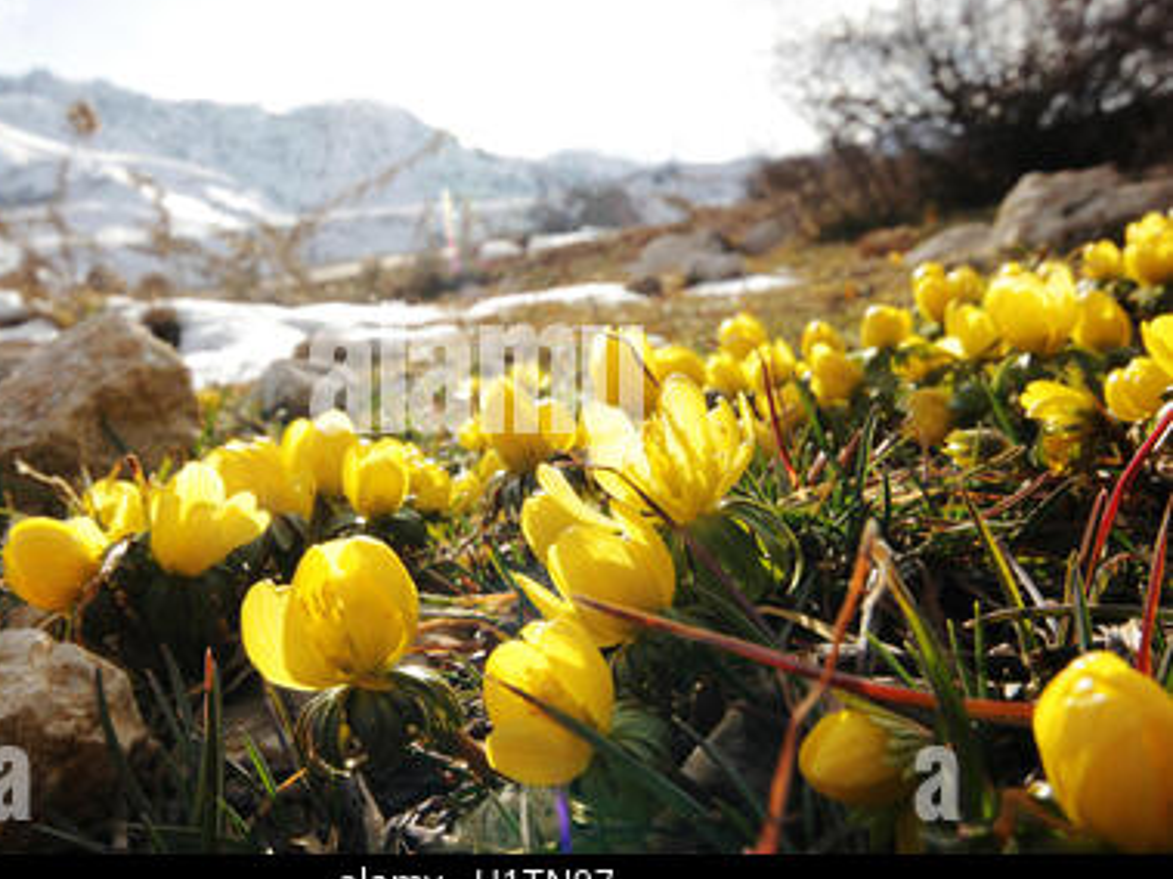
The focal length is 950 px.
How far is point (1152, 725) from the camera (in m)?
0.112
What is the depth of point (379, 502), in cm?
22.5
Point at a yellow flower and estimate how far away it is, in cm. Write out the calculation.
Location: (332, 617)
Edges: (249, 654), (413, 583)
Size in pixels = √((413 - 249)² + (654 - 583)²) = 179 px
Physical size ≈ 3.0 cm
Depth = focal length × physical size / size in pixels = 950 × 3.0 / 179 = 15.9 cm
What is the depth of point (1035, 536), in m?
0.207
